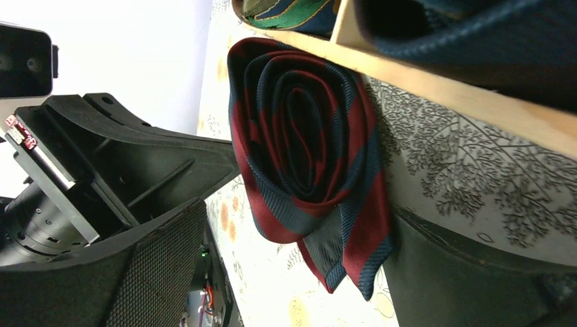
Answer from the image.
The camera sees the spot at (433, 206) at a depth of 124 mm.
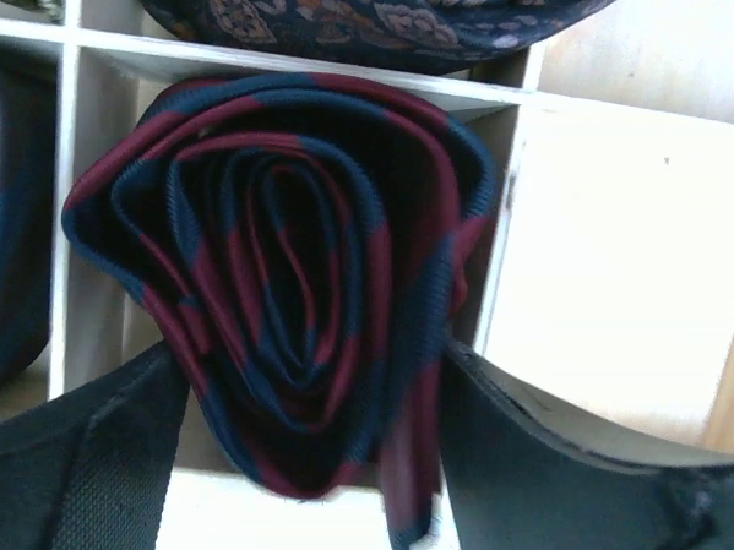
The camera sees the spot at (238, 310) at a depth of 122 mm.
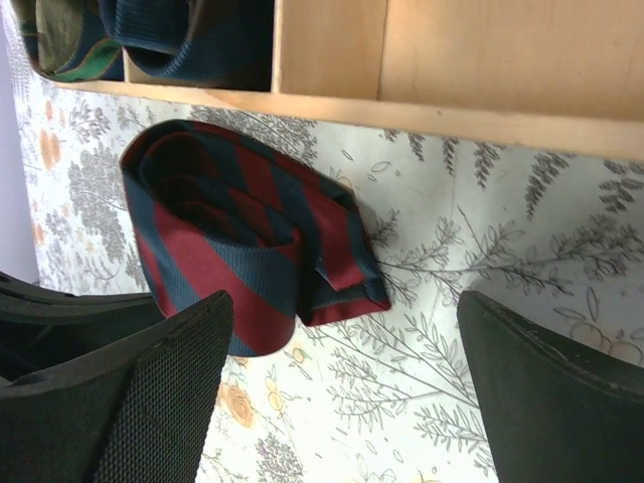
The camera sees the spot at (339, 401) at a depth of 208 mm.
